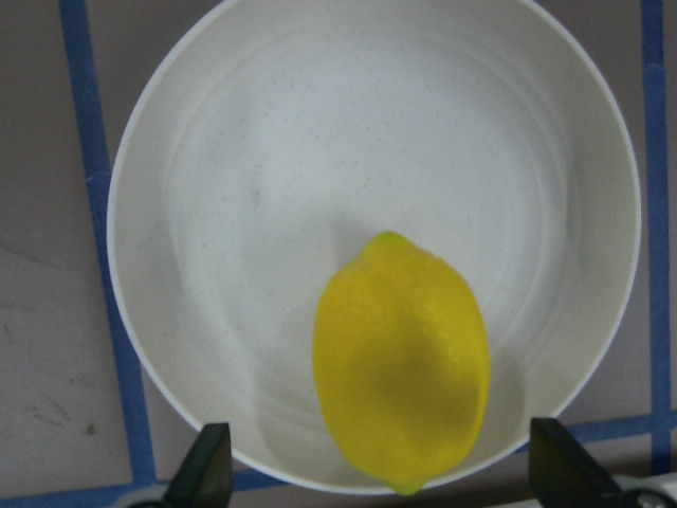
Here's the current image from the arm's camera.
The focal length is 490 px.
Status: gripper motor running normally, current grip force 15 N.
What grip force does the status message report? The reported grip force is 15 N.
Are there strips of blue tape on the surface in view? Yes, strips of blue tape are visible on the surface.
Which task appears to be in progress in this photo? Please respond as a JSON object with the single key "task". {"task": "picking a lemon up from a white bowl or placing it there"}
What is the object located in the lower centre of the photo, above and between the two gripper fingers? The object is a yellow lemon.
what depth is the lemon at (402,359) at About 15.5 centimetres
